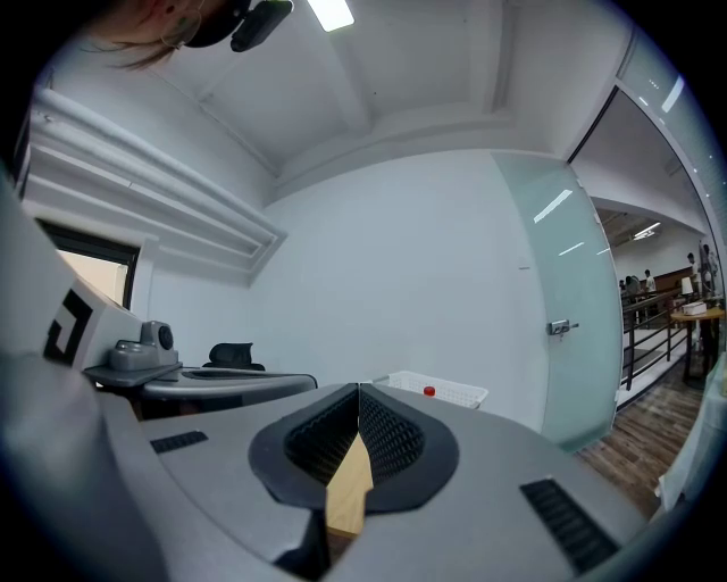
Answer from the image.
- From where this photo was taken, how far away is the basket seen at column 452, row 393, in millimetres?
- Close to 492 mm.
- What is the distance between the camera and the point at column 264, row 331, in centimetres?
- About 145.4 cm from the camera.
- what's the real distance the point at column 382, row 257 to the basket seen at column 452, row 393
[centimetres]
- About 93.8 cm.
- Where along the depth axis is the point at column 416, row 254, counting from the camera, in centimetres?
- Depth: 111.8 cm.
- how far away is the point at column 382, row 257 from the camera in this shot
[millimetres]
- Around 1188 mm.
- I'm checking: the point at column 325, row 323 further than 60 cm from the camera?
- yes
